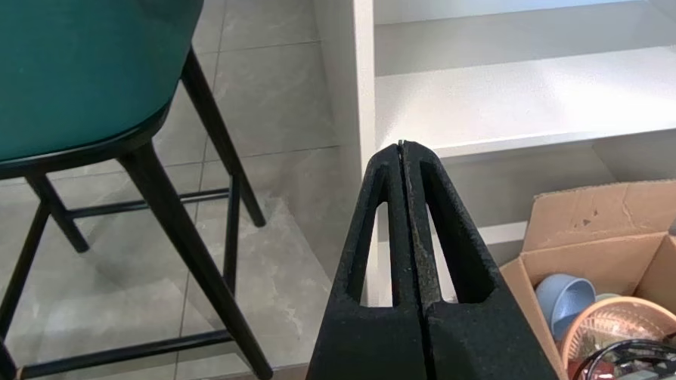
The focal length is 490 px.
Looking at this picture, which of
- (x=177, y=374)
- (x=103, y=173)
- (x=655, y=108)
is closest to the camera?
(x=655, y=108)

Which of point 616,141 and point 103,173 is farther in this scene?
point 103,173

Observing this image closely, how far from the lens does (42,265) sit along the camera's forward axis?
3.661 ft

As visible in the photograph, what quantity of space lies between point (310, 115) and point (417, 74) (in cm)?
76.0

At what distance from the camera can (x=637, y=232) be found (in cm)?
74.4

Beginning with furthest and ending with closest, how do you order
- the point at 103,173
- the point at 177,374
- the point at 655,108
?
the point at 103,173
the point at 177,374
the point at 655,108

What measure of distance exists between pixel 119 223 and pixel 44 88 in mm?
818

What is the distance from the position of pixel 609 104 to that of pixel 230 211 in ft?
2.157

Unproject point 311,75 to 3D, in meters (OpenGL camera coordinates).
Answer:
(-0.087, 0.376, -1.598)

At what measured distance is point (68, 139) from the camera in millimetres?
487

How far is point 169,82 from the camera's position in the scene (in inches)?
21.13

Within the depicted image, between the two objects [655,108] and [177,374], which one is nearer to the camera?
[655,108]

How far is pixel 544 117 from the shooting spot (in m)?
0.620

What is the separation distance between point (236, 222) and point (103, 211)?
317 mm

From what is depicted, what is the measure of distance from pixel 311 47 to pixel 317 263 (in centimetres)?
93.6

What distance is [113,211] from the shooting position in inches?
40.95

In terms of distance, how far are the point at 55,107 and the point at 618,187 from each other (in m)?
0.694

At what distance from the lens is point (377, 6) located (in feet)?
2.666

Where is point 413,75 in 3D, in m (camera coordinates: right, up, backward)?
(0.111, 0.169, -0.710)

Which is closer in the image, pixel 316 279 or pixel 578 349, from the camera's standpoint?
pixel 578 349

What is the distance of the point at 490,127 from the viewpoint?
61.4 cm

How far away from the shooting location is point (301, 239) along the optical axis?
1114mm

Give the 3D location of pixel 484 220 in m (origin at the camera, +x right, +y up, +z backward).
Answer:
(0.286, -0.060, -0.946)
